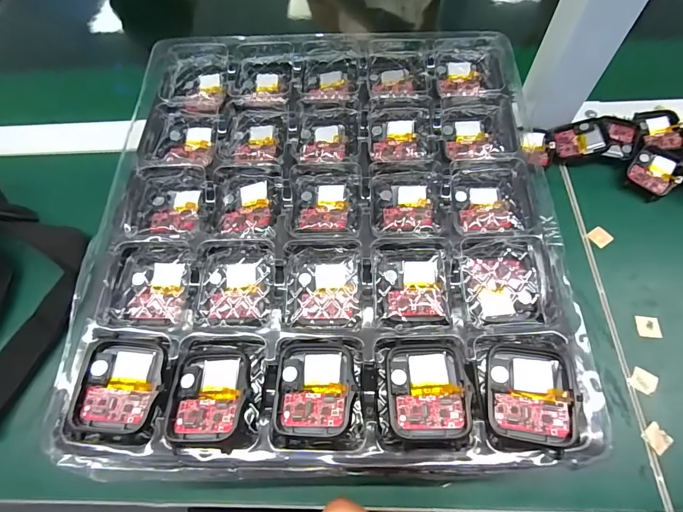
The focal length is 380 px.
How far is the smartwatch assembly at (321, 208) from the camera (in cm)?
24.0
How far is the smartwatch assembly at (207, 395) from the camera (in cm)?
18.4
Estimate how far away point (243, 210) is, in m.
0.236
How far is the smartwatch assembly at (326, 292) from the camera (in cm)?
21.5
